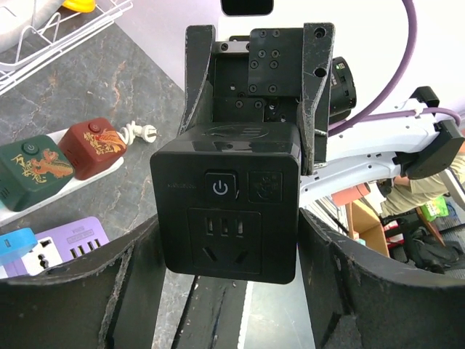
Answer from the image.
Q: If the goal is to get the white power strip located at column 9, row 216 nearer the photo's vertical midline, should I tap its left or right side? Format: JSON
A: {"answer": "left"}
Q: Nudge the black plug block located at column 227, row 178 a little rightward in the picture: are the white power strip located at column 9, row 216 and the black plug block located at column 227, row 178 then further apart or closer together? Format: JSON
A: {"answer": "further apart"}
